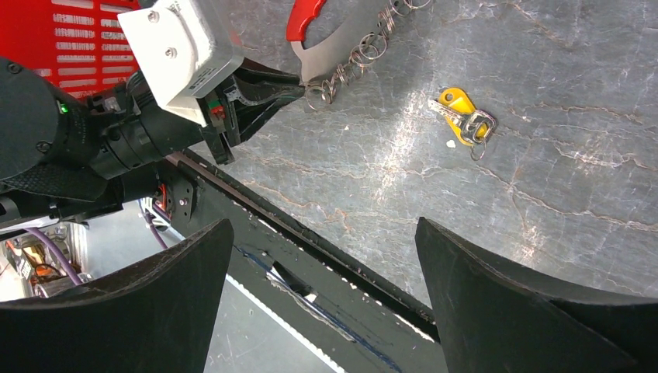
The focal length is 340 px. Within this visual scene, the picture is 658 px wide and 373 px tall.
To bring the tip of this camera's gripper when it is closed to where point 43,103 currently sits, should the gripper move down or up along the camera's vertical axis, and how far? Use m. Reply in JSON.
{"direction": "up", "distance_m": 0.057}

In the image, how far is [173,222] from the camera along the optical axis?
0.523 metres

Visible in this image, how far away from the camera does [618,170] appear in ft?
0.710

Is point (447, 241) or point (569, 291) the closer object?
point (569, 291)

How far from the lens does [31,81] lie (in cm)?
15.4

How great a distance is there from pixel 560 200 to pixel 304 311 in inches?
11.62

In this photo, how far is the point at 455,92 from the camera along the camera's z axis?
25.8cm

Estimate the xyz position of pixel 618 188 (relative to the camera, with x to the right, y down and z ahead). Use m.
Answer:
(0.192, 0.001, 0.219)

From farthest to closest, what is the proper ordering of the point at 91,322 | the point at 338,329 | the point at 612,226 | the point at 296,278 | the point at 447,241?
the point at 296,278, the point at 338,329, the point at 612,226, the point at 447,241, the point at 91,322

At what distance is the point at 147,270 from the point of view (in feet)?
0.293

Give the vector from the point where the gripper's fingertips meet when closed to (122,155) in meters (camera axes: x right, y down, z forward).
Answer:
(-0.136, -0.039, 0.074)

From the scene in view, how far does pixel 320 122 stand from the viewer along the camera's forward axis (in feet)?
1.102

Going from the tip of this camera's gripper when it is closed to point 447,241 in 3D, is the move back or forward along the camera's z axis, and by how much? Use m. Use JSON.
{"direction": "back", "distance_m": 0.037}

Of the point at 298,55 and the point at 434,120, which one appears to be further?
the point at 298,55

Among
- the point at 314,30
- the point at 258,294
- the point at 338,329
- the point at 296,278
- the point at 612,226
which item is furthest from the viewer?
the point at 258,294

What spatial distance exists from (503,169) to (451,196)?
46mm

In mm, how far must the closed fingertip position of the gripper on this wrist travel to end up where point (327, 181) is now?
200

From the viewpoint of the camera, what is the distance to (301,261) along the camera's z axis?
39.6 centimetres

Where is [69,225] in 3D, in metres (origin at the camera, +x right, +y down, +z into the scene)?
(-0.625, 0.093, 0.801)

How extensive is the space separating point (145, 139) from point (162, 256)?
15.1 cm

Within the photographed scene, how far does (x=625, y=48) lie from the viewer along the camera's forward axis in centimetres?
20.1

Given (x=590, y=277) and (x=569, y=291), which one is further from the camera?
(x=590, y=277)

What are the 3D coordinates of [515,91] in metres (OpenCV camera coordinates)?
(0.134, -0.068, 0.237)

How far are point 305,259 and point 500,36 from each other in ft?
0.941

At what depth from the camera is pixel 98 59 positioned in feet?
1.381

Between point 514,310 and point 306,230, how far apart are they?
32.0 centimetres

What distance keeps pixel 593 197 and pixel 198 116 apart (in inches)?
10.47
